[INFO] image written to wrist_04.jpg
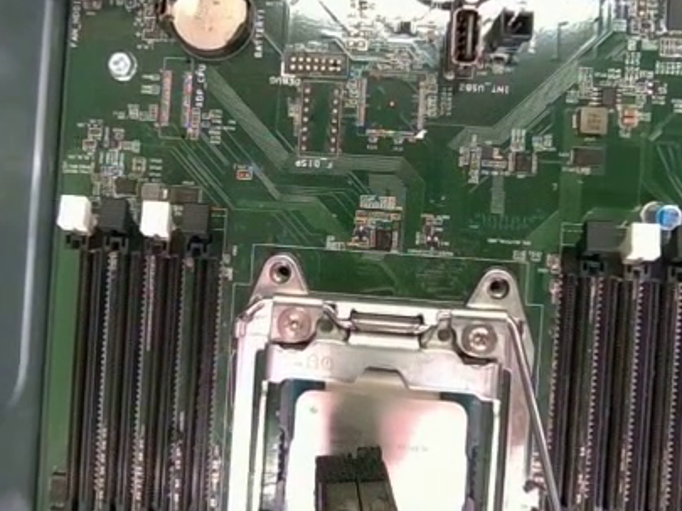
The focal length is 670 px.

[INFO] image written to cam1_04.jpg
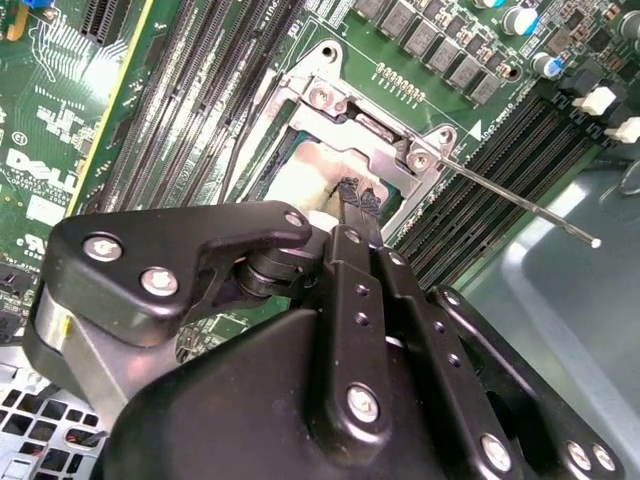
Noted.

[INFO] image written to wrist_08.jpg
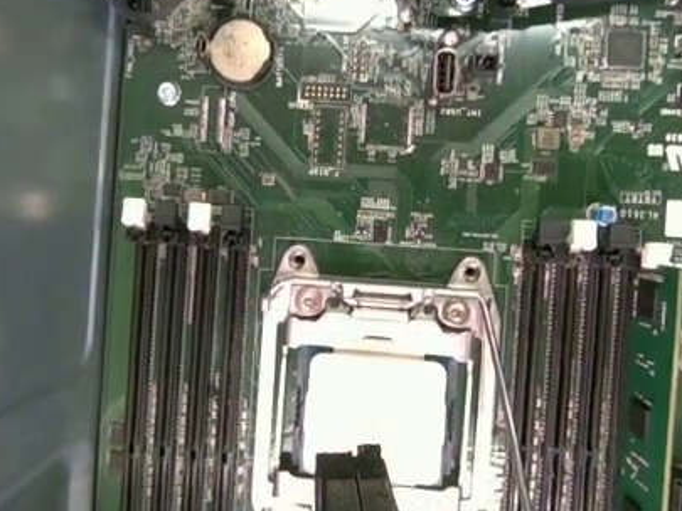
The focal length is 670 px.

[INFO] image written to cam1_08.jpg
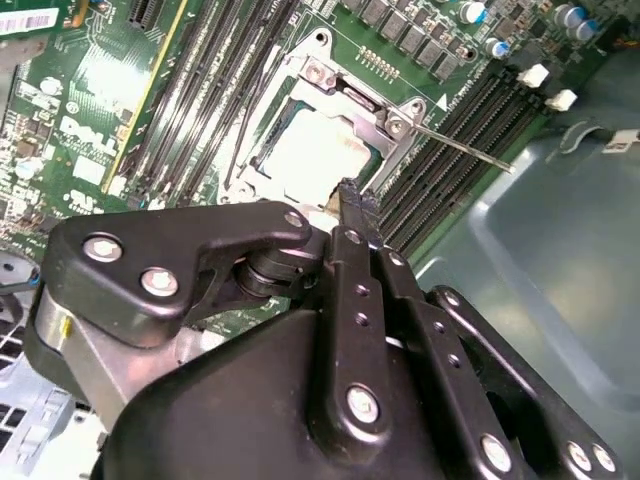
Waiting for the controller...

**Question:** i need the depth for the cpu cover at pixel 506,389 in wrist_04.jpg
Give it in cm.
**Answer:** 17.1 cm

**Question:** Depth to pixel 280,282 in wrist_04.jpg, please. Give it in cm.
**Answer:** 17.4 cm

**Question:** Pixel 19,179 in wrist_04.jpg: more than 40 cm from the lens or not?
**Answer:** no

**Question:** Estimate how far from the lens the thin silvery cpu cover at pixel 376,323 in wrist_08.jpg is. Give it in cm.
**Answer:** 21.2 cm

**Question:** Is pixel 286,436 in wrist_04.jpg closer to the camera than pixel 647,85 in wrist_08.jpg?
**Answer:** yes

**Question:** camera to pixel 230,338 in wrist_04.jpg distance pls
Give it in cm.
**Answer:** 17.5 cm

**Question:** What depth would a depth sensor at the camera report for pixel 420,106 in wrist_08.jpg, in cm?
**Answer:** 21.4 cm

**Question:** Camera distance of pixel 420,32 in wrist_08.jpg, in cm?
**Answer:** 21.3 cm

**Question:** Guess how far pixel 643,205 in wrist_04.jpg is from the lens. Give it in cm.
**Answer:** 17.2 cm

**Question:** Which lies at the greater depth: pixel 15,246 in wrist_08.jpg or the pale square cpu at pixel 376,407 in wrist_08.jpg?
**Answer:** the pale square cpu at pixel 376,407 in wrist_08.jpg

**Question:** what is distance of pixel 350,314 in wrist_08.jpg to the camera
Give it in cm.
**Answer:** 21.2 cm

